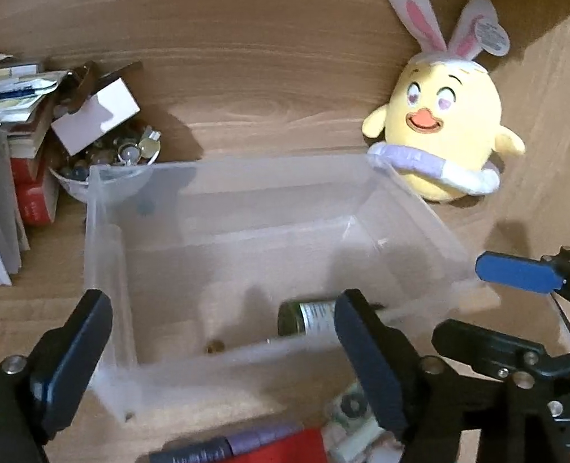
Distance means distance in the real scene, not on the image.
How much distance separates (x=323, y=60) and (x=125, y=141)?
24.5 cm

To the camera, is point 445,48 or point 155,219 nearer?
point 155,219

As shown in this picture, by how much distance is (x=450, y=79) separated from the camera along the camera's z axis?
33.3 cm

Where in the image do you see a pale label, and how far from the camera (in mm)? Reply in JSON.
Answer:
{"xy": [306, 319], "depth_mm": 213}

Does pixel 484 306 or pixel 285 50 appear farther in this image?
pixel 285 50

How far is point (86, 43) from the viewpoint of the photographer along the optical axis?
0.828ft

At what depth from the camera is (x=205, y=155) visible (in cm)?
39.6

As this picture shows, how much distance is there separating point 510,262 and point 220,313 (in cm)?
20.4

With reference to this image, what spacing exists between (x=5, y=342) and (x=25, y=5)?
293 mm

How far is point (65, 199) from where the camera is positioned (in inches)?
11.63

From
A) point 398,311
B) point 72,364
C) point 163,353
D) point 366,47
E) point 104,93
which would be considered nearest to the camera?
point 72,364

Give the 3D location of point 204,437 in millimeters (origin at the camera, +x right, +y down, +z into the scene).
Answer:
(-43, 127, 183)

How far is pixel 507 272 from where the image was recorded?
0.602 ft

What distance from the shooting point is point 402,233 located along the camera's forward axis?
30.7 cm

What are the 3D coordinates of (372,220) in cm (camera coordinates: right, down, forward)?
(8.9, -1.0, 34.6)

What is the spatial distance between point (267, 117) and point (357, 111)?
133 mm

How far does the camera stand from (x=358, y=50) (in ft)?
1.25

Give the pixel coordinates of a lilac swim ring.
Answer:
[426, 164]

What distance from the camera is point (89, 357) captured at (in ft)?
0.27
